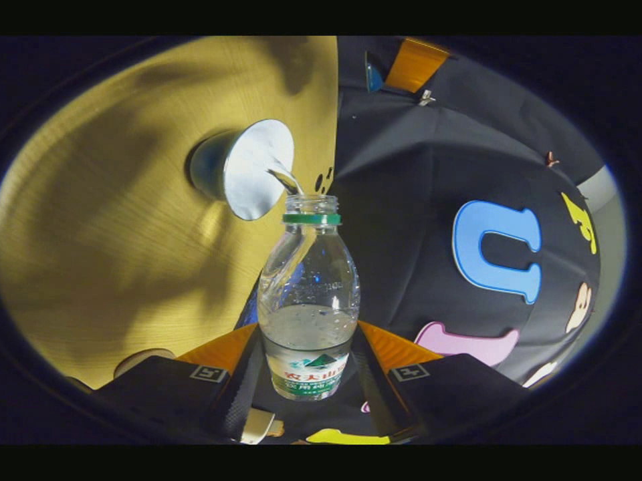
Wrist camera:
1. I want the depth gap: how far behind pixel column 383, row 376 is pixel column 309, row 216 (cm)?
by 3.3 centimeters
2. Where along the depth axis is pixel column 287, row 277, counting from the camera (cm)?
It's roughly 10.7 centimeters from the lens.
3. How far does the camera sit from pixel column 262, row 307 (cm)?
11.5 centimeters, roughly.
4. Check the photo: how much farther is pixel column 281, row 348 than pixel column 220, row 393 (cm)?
Around 5.3 centimeters, I think.
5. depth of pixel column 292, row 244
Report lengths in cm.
Estimated at 11.1 centimeters.
